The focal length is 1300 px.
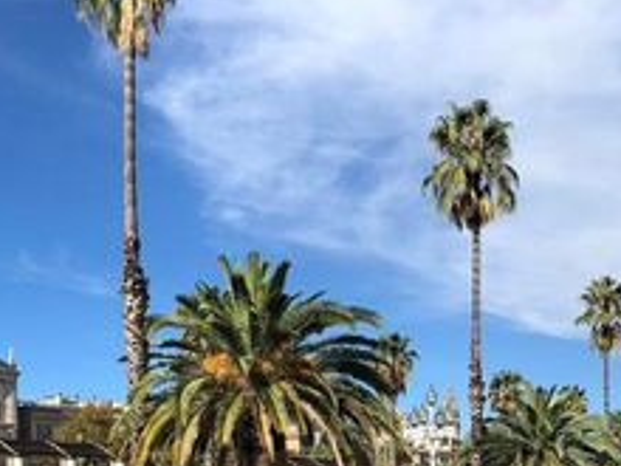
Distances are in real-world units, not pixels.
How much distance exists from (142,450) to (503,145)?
1048 inches

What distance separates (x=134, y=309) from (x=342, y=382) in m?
4.69

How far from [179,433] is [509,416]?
93.1 ft

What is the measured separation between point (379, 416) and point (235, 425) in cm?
328

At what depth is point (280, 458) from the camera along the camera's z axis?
28.6 meters

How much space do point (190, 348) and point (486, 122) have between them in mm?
24942

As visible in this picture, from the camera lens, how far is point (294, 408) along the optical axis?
26.8m

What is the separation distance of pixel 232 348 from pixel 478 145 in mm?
24514

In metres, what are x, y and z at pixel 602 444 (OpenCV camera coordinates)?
(12.05, 8.76, 52.60)

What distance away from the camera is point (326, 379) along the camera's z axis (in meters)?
28.0

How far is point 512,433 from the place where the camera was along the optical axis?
51.9 meters

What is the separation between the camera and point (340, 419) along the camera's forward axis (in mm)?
27736

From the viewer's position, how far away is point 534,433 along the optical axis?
51.6 metres

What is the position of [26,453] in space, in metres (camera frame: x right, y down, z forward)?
(-12.31, 9.82, 59.99)

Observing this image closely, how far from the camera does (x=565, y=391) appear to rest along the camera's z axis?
53.1 meters

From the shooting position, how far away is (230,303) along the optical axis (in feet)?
90.1

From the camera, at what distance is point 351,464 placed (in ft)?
91.3

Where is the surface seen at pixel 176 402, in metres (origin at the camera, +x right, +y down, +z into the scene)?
(-2.61, 3.40, 26.60)
